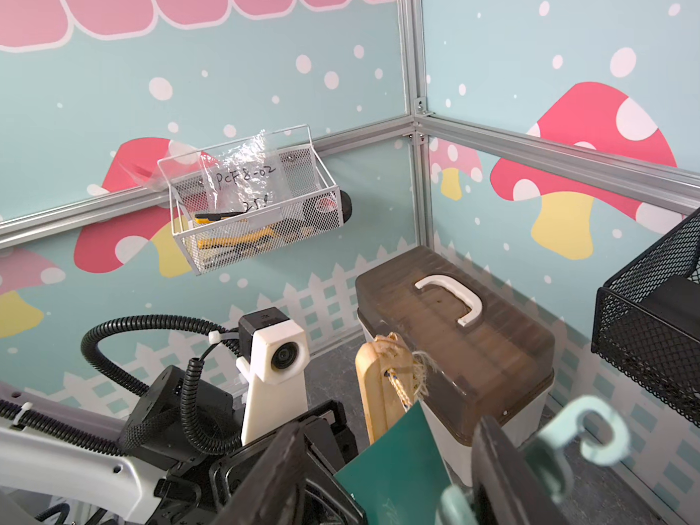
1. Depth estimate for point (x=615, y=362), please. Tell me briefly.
Point (x=615, y=362) sits about 10.8 inches away.
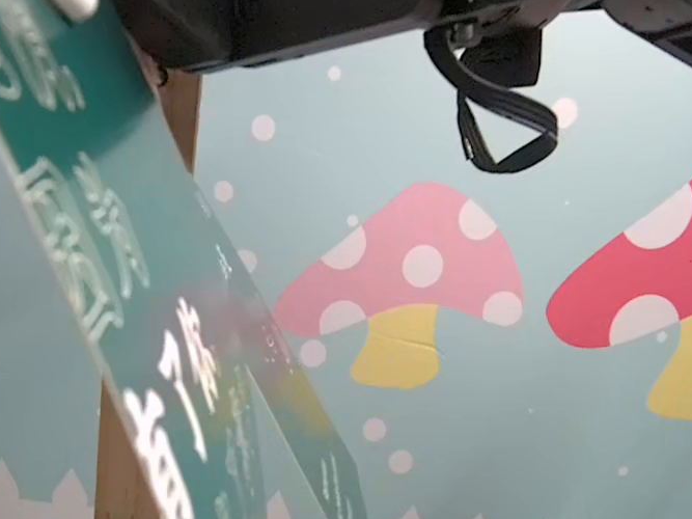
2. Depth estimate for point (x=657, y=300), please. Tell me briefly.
Point (x=657, y=300) sits about 23.9 inches away.
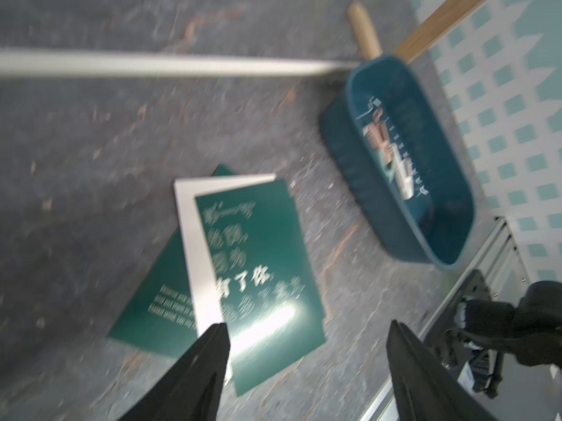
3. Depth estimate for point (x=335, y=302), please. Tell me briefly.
Point (x=335, y=302) sits about 9.9 inches away.
